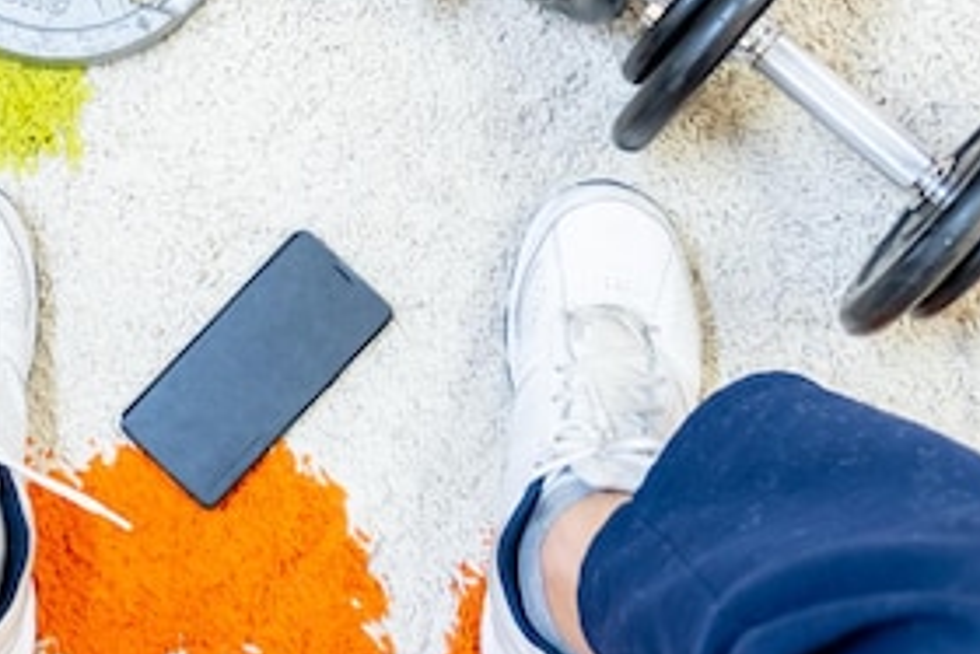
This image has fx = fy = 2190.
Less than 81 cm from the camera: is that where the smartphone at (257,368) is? No
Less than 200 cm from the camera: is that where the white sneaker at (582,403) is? Yes
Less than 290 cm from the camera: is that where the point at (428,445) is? Yes
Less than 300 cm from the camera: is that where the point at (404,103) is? Yes
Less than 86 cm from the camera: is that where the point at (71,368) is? No
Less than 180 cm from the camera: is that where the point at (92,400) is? Yes
